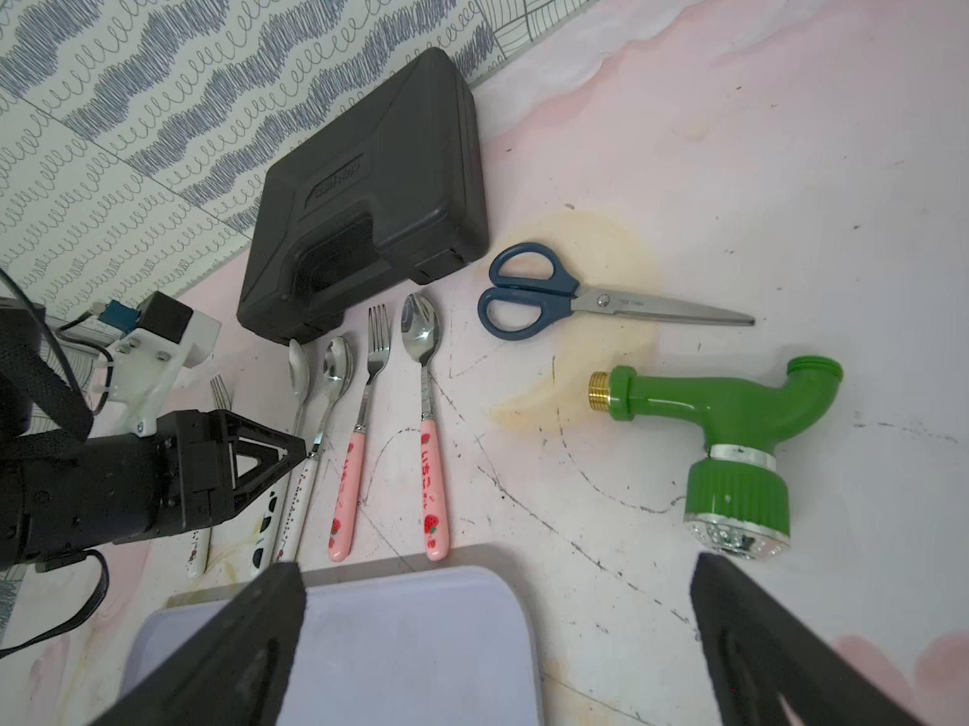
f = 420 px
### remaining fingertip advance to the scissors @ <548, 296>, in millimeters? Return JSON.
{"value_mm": 199}

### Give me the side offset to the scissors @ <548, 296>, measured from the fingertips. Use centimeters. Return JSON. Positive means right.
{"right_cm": 3.5}

